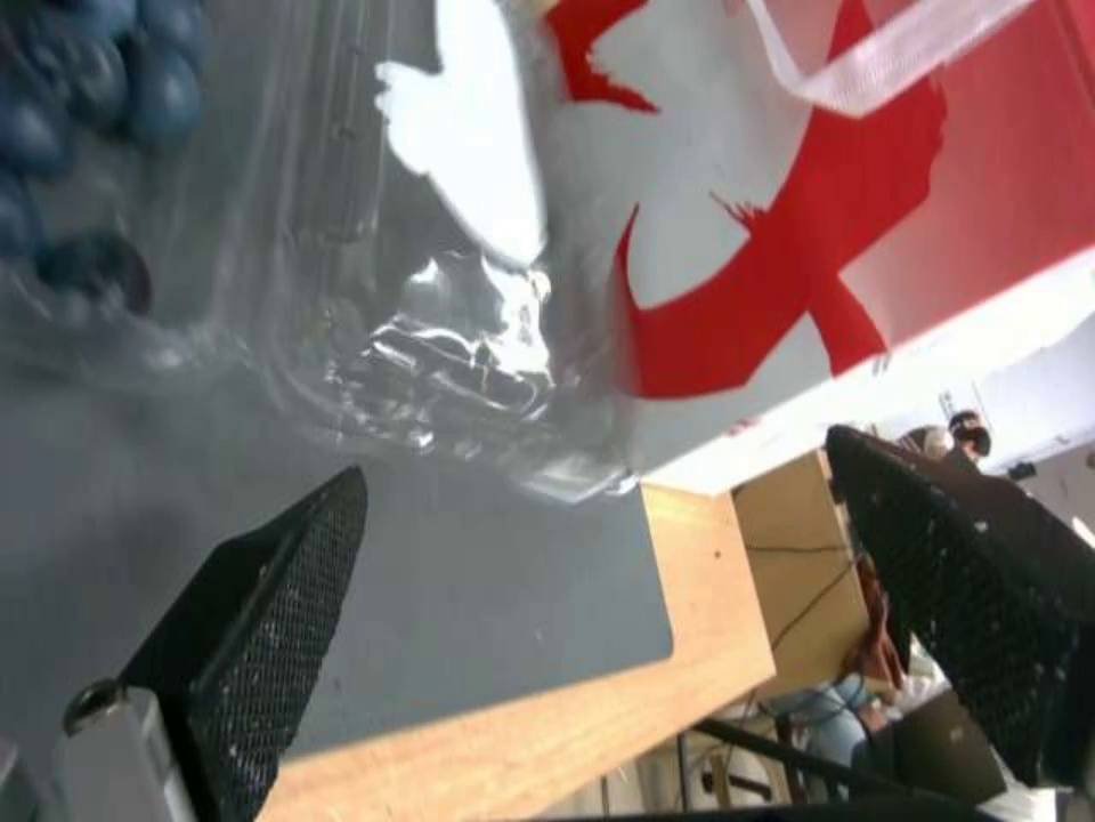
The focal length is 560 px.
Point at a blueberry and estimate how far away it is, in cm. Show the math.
Location: (92, 264)
Endpoints: (88, 298), (109, 230)
Size in the image = sqrt((109 - 88)^2 + (298 - 230)^2) = 71 px
True size: about 1.6 cm
Distance from the camera = focal length * true size / size in the image = 560 * 1.6 / 71 = 12.6 cm
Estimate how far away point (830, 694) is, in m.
1.23
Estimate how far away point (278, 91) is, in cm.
18.9
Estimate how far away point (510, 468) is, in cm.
23.8
